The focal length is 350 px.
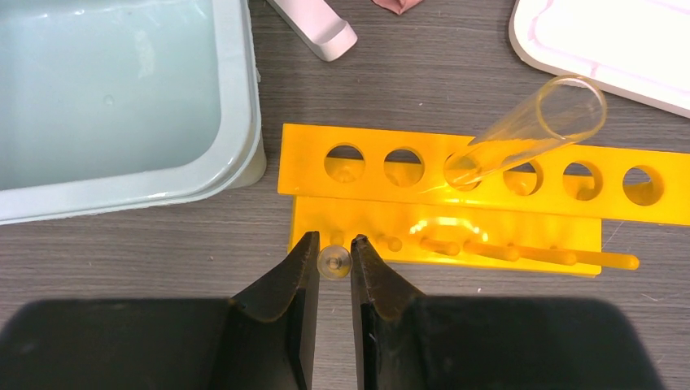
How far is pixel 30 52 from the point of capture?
28.4cm

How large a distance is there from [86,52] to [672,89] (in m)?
0.470

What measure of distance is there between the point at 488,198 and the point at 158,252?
241mm

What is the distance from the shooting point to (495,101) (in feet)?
0.925

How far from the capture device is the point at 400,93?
0.929 ft

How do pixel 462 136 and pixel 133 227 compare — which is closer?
pixel 462 136

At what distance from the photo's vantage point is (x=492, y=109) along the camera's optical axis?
28.1 centimetres

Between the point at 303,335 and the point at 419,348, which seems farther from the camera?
the point at 303,335

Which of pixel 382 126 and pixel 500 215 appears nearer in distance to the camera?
pixel 500 215

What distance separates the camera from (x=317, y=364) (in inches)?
10.45

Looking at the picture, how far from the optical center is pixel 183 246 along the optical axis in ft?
0.898

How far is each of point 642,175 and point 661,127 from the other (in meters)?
0.059

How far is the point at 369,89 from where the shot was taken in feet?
0.930

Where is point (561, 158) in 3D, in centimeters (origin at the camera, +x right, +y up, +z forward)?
(11.8, 2.2, 18.6)

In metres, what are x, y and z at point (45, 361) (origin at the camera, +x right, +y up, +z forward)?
(-0.026, -0.014, 0.030)

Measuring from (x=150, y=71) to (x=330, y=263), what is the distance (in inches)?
9.64

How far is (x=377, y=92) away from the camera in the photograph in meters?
0.283

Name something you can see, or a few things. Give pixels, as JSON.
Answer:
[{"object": "wide clear tube", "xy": [537, 122]}, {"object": "small clear tube", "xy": [334, 262]}, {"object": "yellow rack", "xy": [488, 213]}]
